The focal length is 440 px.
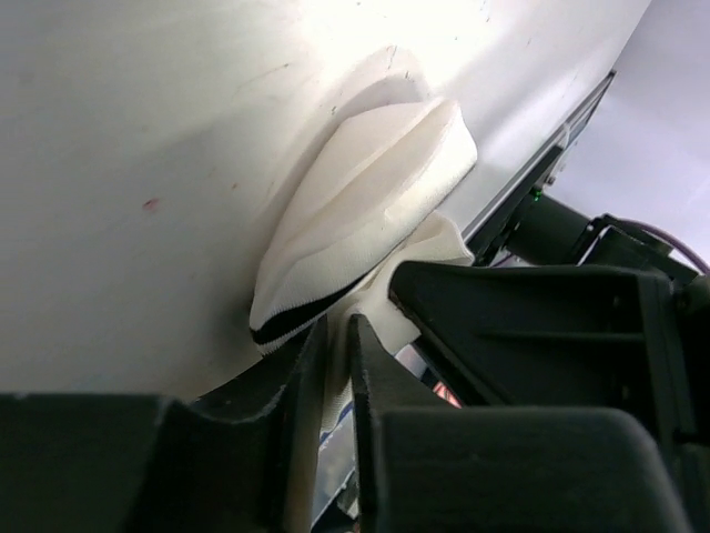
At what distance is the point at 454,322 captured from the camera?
0.472 ft

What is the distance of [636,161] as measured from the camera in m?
0.59

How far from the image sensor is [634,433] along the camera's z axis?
1.26 inches

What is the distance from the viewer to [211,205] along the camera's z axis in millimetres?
79

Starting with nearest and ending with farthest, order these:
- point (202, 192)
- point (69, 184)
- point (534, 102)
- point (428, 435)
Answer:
1. point (428, 435)
2. point (69, 184)
3. point (202, 192)
4. point (534, 102)

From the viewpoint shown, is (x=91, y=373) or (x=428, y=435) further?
(x=91, y=373)

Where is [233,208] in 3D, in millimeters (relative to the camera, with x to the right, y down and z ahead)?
(-23, -12, 84)

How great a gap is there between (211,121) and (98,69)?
0.064 feet

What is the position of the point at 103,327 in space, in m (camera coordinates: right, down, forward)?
(-0.043, 0.010, 0.074)

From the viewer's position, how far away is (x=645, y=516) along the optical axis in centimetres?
2.8

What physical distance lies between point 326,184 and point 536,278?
88 millimetres

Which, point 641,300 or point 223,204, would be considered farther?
point 641,300

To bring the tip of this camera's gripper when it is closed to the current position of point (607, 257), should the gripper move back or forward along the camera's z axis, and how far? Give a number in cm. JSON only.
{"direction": "forward", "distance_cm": 20.0}

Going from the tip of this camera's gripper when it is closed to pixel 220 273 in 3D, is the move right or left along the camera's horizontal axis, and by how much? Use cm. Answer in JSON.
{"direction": "left", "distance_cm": 2.3}

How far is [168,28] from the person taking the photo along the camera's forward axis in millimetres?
53

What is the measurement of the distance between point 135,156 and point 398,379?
6.2 centimetres

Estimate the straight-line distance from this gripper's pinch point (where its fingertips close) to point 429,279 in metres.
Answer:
0.04

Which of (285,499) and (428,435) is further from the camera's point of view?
(285,499)

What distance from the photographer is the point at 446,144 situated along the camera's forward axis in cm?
10.4

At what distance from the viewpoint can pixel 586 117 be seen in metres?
0.55

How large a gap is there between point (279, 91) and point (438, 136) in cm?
4.1

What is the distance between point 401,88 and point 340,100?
0.087ft

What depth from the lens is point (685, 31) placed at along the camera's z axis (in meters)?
0.48

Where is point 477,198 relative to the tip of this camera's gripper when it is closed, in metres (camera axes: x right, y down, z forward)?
(0.086, -0.063, 0.131)

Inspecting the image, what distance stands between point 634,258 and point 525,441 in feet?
1.22

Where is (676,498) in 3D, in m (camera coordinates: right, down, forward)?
(0.023, 0.016, 0.030)

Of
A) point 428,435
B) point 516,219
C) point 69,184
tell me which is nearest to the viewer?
point 428,435
